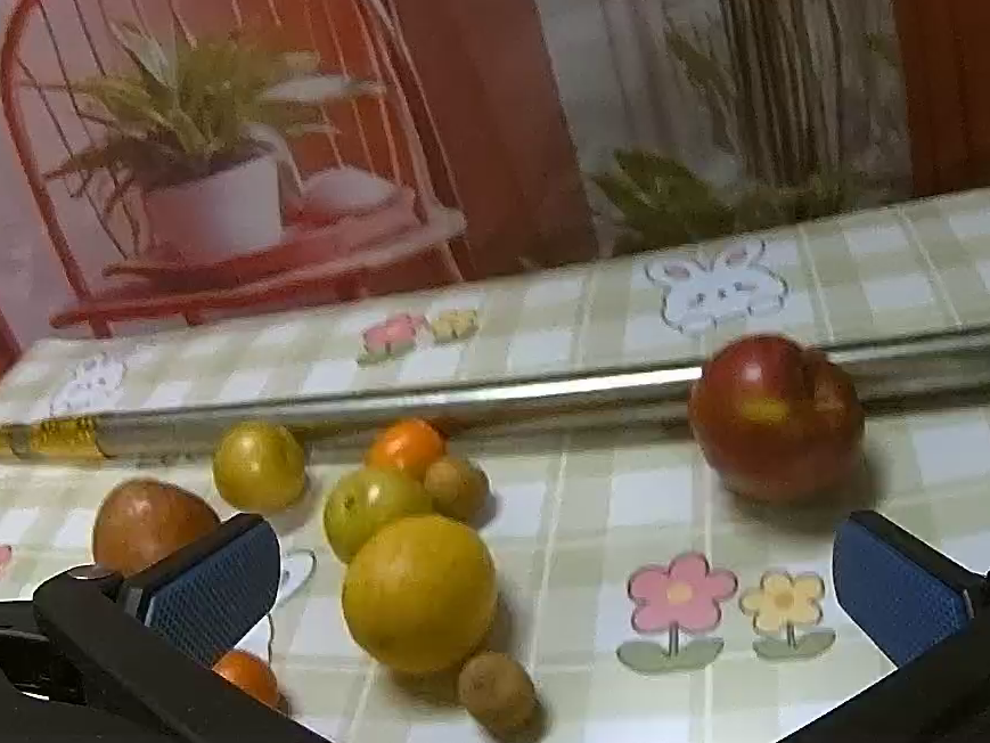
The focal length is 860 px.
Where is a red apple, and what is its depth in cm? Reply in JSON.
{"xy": [776, 415], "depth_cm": 29.9}
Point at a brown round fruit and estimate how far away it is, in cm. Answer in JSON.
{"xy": [149, 517], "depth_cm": 34.0}
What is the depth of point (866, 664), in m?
0.260
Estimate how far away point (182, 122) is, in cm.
68.8
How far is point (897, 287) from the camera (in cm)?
43.2
